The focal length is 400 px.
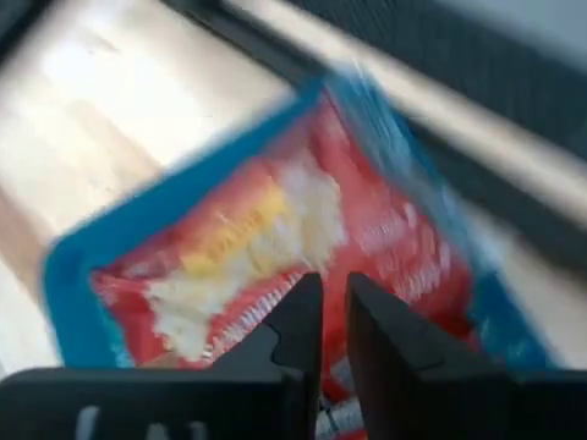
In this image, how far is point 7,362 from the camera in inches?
9.74

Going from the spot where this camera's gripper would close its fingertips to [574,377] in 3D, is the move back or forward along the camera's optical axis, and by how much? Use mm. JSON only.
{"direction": "back", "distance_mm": 73}

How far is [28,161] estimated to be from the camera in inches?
11.04

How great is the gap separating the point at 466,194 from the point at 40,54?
1.052 ft

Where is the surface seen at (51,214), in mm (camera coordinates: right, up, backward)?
(-162, 4, -264)

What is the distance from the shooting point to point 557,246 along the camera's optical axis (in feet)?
0.58

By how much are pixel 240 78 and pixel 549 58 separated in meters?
0.17

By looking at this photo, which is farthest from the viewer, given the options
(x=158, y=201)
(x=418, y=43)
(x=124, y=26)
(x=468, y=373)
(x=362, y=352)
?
(x=124, y=26)

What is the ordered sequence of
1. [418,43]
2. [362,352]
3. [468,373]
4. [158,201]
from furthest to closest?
1. [418,43]
2. [158,201]
3. [362,352]
4. [468,373]

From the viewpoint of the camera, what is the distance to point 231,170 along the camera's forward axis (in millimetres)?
163

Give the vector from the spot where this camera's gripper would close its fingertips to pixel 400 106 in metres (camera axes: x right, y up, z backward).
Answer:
(0.046, 0.079, -0.100)

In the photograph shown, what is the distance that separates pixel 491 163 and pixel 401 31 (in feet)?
0.29

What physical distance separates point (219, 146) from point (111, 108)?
150 mm

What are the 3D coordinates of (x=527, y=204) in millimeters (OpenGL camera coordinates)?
(109, 7, -185)

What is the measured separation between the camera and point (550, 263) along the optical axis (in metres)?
0.18

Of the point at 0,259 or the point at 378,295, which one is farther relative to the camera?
the point at 0,259

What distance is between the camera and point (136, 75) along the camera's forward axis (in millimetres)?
268

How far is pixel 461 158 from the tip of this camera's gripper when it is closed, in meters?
0.12

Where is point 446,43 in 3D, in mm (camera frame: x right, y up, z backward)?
(83, 95, -214)

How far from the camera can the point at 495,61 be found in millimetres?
206

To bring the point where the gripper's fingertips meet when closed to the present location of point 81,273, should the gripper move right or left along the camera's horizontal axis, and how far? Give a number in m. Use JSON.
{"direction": "left", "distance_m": 0.104}

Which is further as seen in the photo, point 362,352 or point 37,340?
point 37,340

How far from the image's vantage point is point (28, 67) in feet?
0.99

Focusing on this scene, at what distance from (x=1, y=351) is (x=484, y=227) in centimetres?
29.6

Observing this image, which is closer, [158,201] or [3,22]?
[158,201]

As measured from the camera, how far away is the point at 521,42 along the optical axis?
0.675 feet

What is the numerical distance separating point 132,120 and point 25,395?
0.25 meters
